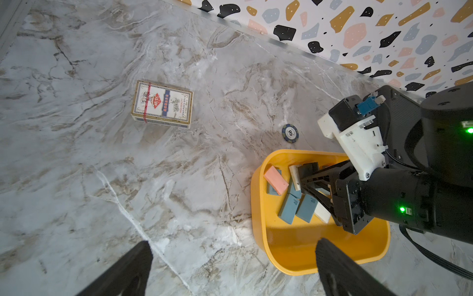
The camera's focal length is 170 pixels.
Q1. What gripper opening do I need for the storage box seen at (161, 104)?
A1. 6.2 cm, roughly.

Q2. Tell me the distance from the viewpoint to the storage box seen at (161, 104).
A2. About 26.8 cm.

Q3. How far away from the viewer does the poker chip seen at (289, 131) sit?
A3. I'd estimate 35.3 cm.

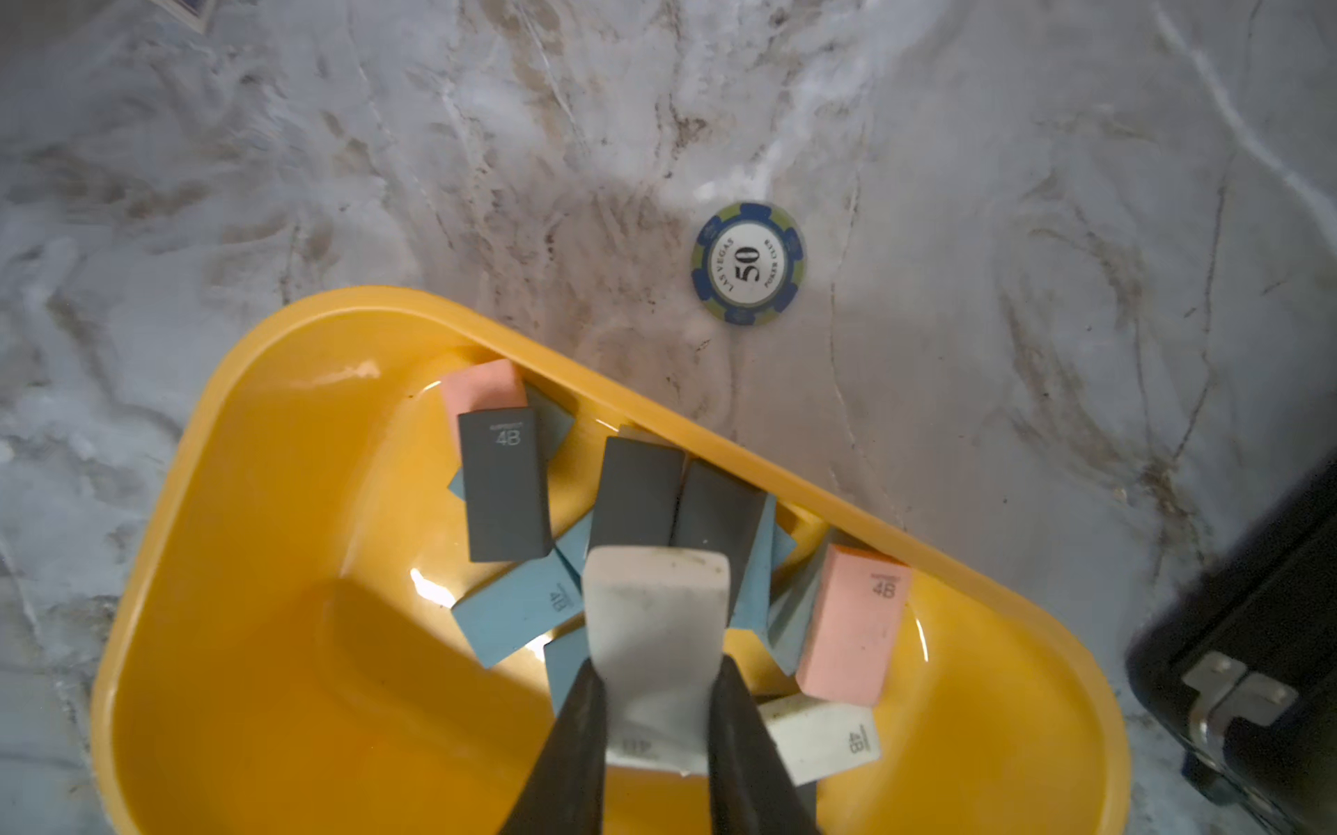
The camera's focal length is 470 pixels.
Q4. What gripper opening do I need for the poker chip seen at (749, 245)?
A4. 4.0 cm, roughly.

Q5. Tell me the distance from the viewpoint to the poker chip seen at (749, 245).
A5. About 16.5 cm.

